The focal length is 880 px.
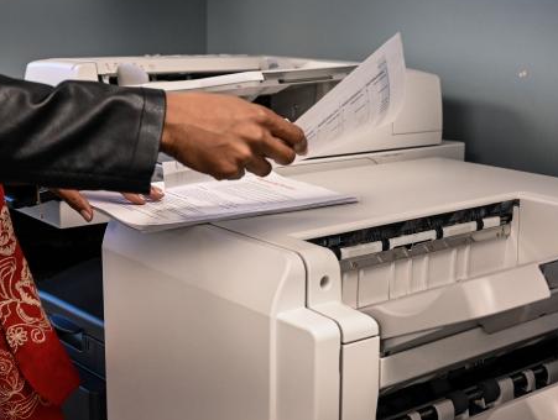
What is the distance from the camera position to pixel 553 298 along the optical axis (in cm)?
96

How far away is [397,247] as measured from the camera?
3.40ft

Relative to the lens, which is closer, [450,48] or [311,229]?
[311,229]

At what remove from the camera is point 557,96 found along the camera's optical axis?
1396mm

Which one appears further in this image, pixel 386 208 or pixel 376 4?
pixel 376 4

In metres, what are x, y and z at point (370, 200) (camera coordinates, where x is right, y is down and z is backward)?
(0.11, -0.01, -1.09)

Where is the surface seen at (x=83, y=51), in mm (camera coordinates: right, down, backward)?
(-428, -349, -1947)

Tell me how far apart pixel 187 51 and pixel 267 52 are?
0.25m

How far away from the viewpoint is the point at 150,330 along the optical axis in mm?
1032

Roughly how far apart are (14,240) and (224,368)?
32 centimetres

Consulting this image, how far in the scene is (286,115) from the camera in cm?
148

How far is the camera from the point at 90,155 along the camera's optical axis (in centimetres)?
67

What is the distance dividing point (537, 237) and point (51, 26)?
1186 millimetres

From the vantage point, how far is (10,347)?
106 centimetres

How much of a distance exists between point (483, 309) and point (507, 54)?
2.54 ft

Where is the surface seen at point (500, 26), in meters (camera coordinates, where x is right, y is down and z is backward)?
(0.37, -0.31, -1.46)

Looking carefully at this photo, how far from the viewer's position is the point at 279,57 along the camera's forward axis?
175 centimetres

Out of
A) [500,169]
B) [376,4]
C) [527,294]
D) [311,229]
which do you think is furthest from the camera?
[376,4]

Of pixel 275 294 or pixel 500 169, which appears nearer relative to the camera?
pixel 275 294

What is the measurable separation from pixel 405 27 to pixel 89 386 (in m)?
0.86

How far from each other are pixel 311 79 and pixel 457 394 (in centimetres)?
59

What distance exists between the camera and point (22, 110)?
66cm

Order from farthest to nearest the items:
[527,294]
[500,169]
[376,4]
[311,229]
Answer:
[376,4]
[500,169]
[311,229]
[527,294]
